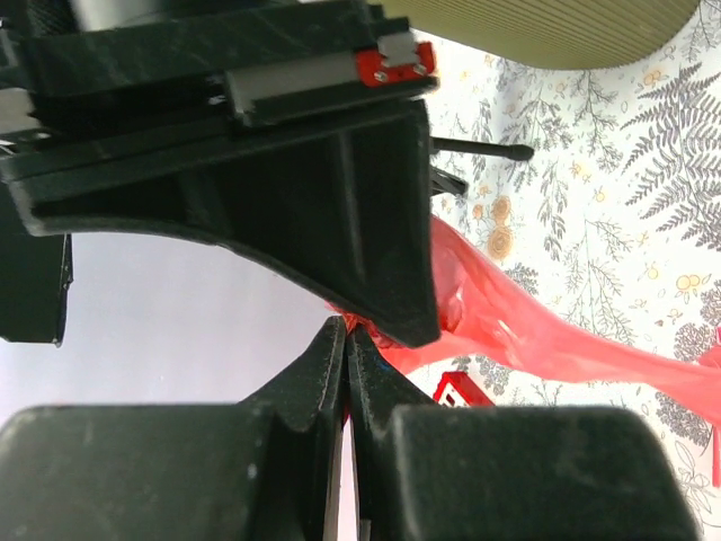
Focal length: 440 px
Can you see whether the spot at pixel (368, 296) or the spot at pixel (212, 76) is farther from the camera?
the spot at pixel (368, 296)
Please tell me the depth of the spot at pixel (237, 42) as seen from the camera.
8.8cm
So which is further, the spot at pixel (165, 294) or the spot at pixel (296, 136)?
the spot at pixel (165, 294)
Work out whether the spot at pixel (687, 64) or the spot at pixel (282, 115) is the more distant one.
the spot at pixel (687, 64)
